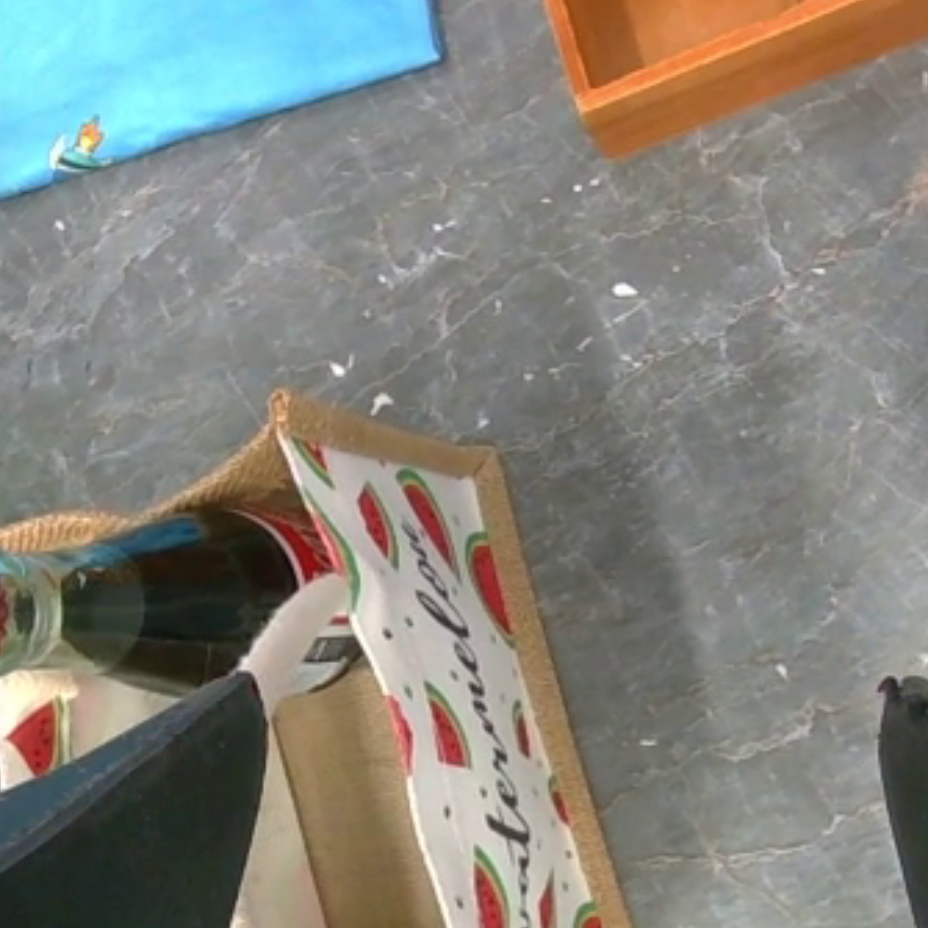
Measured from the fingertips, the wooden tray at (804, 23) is 0.310 m away.
